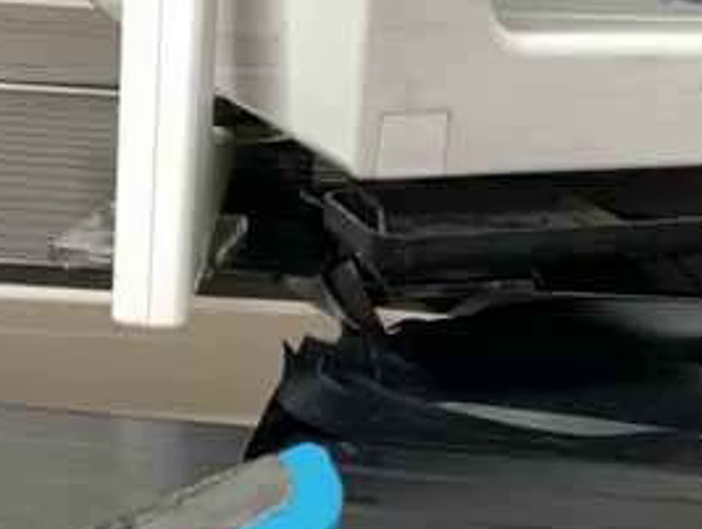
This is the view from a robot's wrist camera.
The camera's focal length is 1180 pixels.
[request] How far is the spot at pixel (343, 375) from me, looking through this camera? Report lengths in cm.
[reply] 31.1
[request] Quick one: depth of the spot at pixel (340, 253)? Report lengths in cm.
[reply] 34.0
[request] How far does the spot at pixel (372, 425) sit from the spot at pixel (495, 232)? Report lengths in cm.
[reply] 5.9
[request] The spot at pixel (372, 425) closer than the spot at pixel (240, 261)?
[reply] Yes.
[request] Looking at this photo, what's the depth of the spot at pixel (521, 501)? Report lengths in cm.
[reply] 27.5
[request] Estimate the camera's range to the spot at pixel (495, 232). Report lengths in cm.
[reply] 31.0
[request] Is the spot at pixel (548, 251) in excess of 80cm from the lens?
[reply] No.
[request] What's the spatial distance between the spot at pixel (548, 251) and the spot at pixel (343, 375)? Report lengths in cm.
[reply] 6.5
